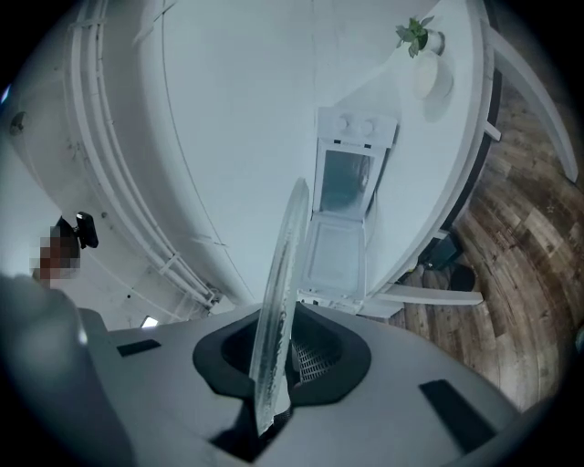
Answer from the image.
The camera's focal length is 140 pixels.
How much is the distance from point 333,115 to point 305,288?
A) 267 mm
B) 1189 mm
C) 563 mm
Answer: C
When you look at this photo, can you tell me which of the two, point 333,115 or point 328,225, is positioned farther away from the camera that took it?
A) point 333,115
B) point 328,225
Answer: B
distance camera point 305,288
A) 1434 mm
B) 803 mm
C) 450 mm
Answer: C
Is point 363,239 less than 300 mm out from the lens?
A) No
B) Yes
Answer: A
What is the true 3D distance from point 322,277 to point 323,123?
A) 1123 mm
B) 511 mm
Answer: B
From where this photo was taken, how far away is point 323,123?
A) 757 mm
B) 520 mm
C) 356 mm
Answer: C
